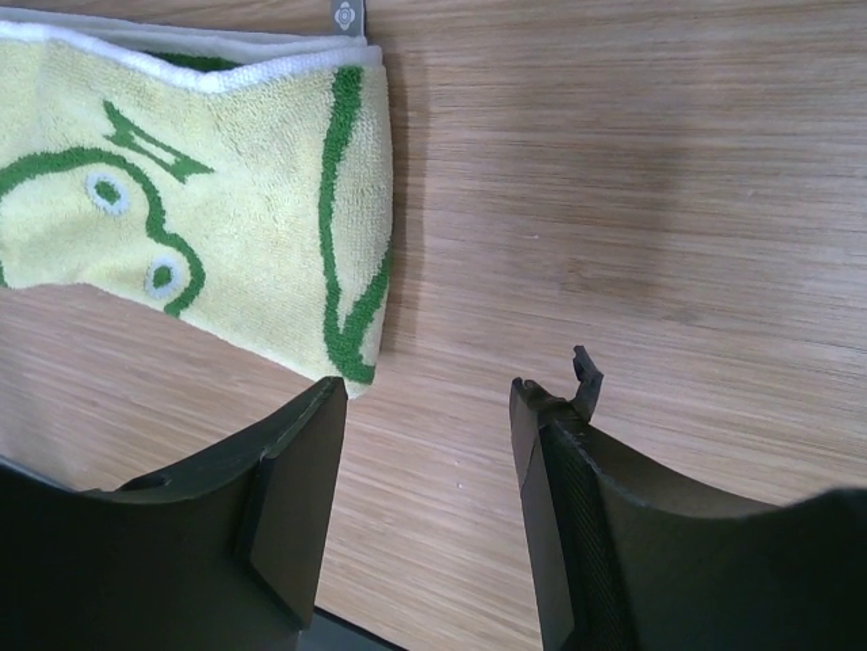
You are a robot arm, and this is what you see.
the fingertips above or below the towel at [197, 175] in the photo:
below
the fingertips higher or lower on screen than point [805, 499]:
higher
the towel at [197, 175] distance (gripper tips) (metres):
0.122
